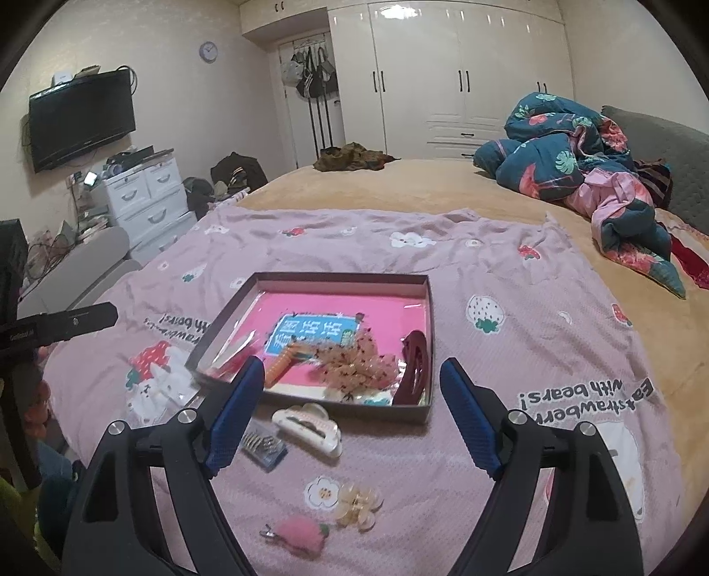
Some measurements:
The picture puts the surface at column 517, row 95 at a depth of 1.66 meters.
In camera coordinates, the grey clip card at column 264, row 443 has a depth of 0.23 meters.
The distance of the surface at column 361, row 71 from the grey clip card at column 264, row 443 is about 2.79 meters.
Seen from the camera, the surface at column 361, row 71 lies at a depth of 1.93 meters.
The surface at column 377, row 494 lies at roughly 0.19 meters from the camera.
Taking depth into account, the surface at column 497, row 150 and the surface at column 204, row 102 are 2.38 meters apart.
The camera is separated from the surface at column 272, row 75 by 2.51 meters.
